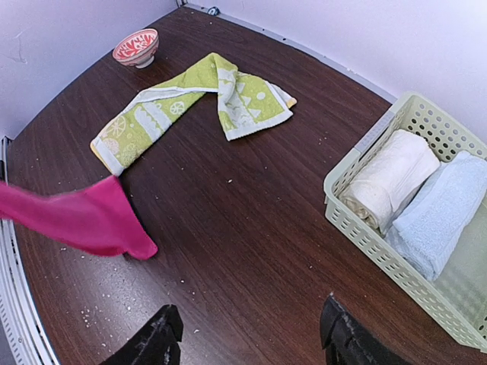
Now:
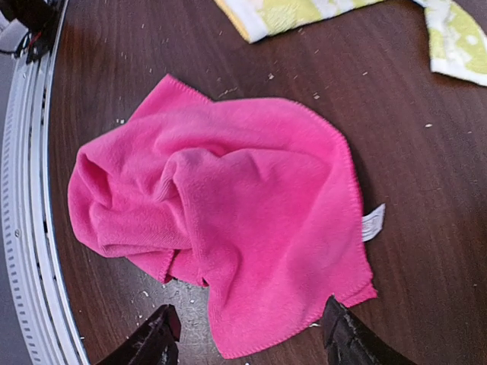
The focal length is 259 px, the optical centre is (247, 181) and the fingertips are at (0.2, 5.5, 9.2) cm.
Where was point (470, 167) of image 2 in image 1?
[272, 190]
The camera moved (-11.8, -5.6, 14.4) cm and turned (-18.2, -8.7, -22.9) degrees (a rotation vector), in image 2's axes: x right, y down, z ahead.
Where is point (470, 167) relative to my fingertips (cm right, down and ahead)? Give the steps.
Match in image 1: (272, 190)
Lens distortion: too large to triangulate
Depth ≈ 18.3 cm
Right of the camera ≈ 21.5 cm
Down from the camera ≈ -1.3 cm
Offset = (right, down, depth) − fingertips = (21.5, -1.3, 18.3) − (0.2, 5.5, 9.2) = (21.3, -6.8, 9.1) cm
Would closing now pinch that exact spot? no
